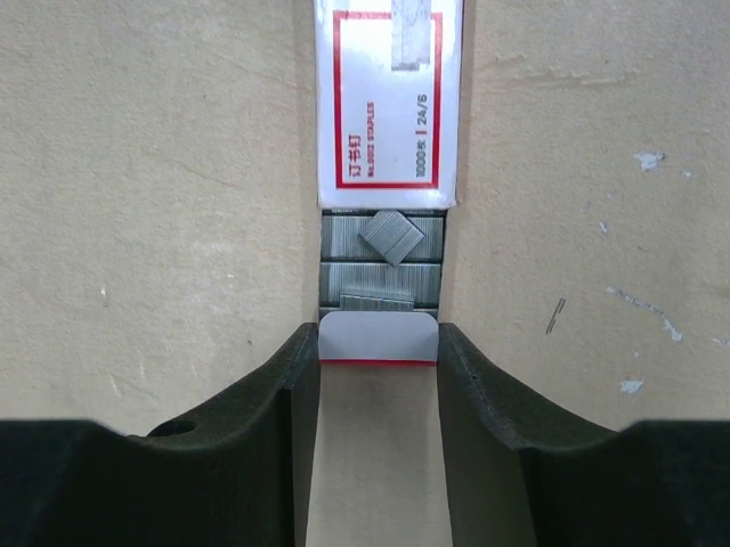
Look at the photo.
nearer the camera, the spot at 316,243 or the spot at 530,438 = The spot at 530,438
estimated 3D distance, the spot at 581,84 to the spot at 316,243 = 9 cm
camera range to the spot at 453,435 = 10 cm
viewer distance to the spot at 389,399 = 16 cm
